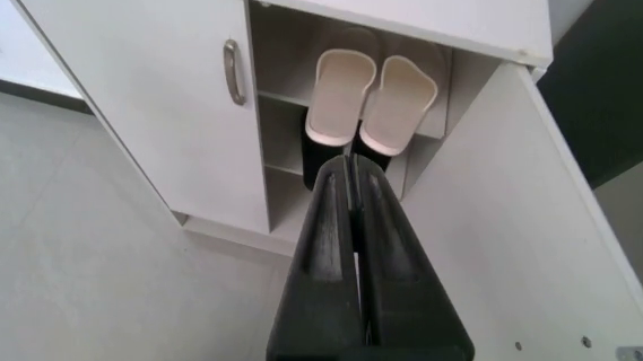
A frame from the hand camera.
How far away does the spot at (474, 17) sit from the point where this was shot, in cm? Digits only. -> 39.0
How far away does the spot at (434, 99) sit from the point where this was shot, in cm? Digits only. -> 58.8
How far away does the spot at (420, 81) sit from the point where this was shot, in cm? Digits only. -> 59.1
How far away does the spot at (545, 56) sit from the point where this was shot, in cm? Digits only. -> 37.2
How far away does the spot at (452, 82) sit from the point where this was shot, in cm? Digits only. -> 58.8
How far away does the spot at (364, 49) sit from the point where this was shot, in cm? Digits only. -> 60.4
